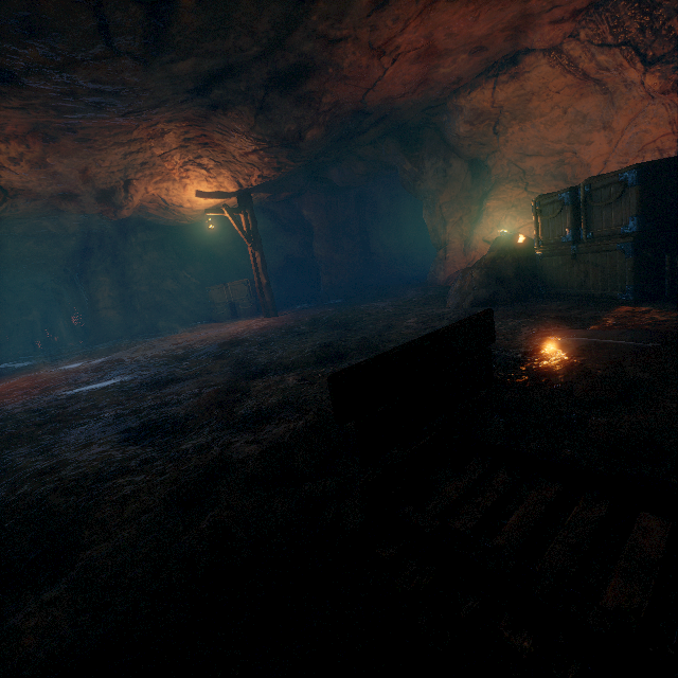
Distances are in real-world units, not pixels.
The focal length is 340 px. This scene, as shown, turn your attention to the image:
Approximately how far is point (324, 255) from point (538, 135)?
30.7 ft

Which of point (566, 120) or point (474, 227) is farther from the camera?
point (474, 227)

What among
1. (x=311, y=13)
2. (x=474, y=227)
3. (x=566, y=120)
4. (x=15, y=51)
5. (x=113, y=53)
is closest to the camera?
(x=15, y=51)

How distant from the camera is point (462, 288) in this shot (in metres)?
7.52

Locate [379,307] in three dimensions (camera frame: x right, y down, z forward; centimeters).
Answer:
(114, -87, 945)

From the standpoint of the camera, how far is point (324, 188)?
14.5 meters

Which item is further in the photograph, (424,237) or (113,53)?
(424,237)

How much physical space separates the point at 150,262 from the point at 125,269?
51.8 inches

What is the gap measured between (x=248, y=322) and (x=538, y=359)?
10.7m

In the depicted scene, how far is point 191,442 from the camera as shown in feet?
8.96

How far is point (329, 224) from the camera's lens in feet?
51.2

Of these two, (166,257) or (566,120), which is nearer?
(566,120)

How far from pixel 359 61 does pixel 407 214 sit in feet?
43.1

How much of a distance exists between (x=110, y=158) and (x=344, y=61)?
22.6ft

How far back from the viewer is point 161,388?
5094 mm

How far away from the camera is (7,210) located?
402 inches

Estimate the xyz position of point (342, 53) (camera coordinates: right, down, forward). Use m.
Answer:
(0.07, -5.02, 5.96)

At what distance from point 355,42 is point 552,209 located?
441 centimetres

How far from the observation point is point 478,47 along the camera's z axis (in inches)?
279

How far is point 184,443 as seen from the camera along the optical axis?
2.73 m

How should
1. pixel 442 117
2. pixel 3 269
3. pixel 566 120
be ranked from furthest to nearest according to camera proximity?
1. pixel 3 269
2. pixel 442 117
3. pixel 566 120

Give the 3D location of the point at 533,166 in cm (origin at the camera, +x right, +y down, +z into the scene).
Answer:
(548, -485, 955)

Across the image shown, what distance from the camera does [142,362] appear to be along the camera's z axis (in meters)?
7.82
